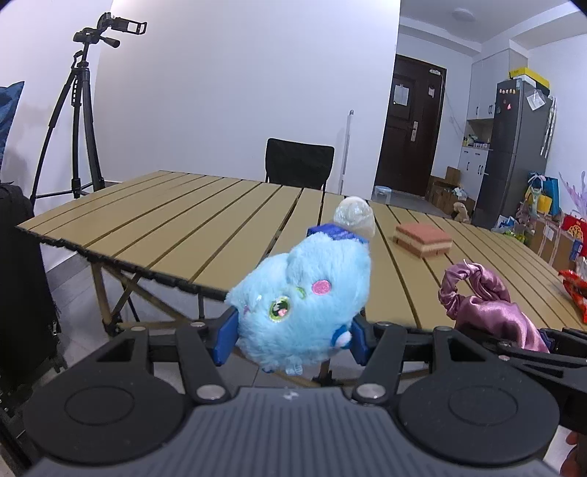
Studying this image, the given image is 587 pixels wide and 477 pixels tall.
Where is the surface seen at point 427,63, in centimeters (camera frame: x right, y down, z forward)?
(208.5, -280.9, 315.8)

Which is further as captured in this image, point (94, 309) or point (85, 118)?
point (94, 309)

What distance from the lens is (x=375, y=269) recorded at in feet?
1.143

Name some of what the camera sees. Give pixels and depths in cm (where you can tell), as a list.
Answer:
- slatted table (176,228): 39.1 cm
- fluffy light-blue plush toy (305,297): 12.5 cm
- red wrapper (574,290)

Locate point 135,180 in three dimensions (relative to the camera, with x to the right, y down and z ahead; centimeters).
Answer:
(-43.0, -17.7, 64.5)

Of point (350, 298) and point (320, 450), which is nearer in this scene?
point (320, 450)

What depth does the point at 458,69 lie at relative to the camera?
306.6 centimetres

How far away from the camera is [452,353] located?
0.273 feet

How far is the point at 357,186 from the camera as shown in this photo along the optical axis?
1.867 meters

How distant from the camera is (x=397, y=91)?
11.323 feet

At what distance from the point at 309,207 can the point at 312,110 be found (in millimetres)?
1410

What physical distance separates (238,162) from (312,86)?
2.522ft

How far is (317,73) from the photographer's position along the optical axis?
63.48 inches

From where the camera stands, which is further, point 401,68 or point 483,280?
point 401,68

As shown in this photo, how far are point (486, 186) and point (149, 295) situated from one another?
3.275 meters

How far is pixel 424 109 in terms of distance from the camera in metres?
3.456

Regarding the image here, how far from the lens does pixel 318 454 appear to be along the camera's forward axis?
0.040 m

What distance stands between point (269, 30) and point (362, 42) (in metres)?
0.666
